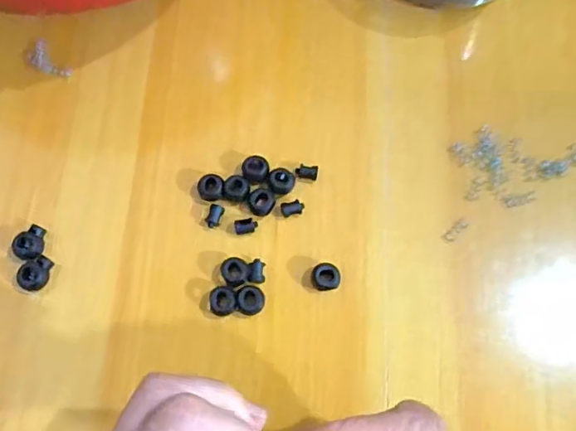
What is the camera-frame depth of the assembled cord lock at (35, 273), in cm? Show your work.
Opposite edges: (16, 273), (50, 273)
Physical size parallel to the image plane ≈ 2.1 cm
Size in pixels = 50 - 16 = 34 px
Focal length ≈ 540 px
Depth = focal length * physical size / size in pixels = 540 * 2.1 / 34 = 33.4 cm
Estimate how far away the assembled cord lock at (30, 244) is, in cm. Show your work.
Opposite edges: (32, 224), (32, 259)
Physical size parallel to the image plane ≈ 2.2 cm
Size in pixels = 259 - 224 = 35 px
Depth = focal length * physical size / size in pixels = 540 * 2.2 / 35 = 33.9 cm
